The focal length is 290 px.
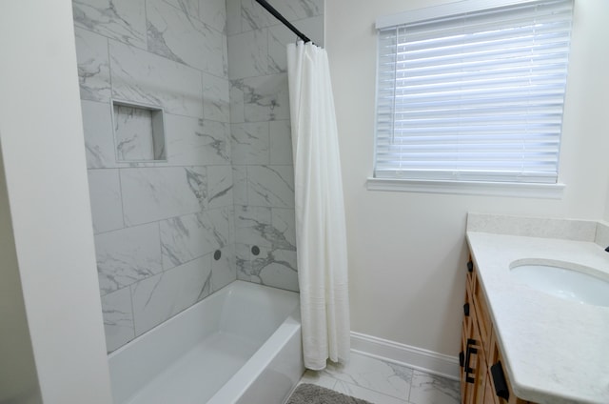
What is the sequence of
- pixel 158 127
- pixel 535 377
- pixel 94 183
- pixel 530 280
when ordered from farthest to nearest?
pixel 158 127 → pixel 94 183 → pixel 530 280 → pixel 535 377

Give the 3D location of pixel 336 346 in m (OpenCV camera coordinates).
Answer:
(0.20, 0.89, 1.76)

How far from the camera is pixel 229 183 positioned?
2.18 meters

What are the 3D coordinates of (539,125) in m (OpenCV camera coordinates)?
(1.16, -0.38, 1.42)

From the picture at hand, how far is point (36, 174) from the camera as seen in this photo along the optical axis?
0.57 meters

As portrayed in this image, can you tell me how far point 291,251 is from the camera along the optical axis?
2.09m

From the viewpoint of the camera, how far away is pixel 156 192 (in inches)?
64.8

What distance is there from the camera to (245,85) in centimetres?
206

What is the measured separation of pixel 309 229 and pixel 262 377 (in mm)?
770

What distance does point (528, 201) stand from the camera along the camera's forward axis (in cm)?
147

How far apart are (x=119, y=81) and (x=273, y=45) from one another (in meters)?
0.99

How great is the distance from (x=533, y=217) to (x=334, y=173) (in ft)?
3.41

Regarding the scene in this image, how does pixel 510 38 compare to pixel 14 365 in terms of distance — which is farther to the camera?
pixel 510 38

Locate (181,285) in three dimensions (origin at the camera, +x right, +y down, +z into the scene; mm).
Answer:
(-791, 535, 1838)

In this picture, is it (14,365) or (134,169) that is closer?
(14,365)

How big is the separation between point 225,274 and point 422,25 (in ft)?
6.82

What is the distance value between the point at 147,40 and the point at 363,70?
1.22m

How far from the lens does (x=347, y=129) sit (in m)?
1.81

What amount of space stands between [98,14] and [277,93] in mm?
1005

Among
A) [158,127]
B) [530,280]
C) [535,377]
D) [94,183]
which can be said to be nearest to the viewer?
[535,377]

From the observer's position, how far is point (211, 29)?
6.43ft

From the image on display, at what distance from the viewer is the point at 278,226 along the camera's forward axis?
82.7 inches

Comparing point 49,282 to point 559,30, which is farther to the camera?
point 559,30
